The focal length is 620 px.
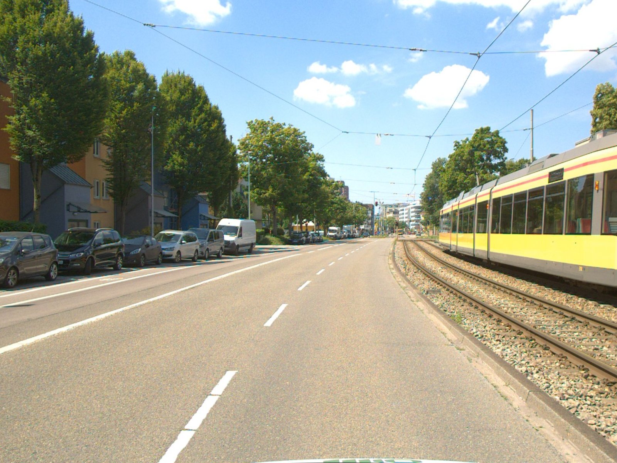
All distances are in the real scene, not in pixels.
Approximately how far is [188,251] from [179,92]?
18.3 metres

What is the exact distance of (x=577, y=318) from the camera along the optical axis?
36.5ft

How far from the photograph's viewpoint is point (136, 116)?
1539 inches

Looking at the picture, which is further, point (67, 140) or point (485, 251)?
point (67, 140)

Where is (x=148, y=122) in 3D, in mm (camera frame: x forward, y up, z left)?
(42938, 7075, 10876)

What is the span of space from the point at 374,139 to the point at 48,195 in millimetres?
17942

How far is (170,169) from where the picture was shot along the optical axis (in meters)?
49.6

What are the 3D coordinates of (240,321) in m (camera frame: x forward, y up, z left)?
(10.47, -1.44, 1.12)

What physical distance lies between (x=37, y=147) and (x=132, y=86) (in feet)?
36.5

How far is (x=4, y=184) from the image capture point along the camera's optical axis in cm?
3325

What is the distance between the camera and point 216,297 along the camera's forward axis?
14.3 meters

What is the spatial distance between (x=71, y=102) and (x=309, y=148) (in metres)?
51.2

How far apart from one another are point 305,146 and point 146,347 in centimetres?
7263

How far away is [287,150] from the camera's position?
7802 cm

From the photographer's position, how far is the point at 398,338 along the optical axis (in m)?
8.90

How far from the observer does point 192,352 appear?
788 centimetres

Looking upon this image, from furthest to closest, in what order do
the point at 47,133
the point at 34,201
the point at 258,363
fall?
the point at 34,201 > the point at 47,133 > the point at 258,363

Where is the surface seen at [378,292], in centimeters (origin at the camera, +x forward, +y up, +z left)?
(1544, -145, -175)

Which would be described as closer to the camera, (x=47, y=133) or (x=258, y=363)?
(x=258, y=363)

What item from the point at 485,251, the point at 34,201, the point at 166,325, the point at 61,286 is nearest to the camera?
the point at 166,325

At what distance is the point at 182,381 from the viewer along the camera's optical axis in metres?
6.40

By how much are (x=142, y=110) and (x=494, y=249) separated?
25.1 metres
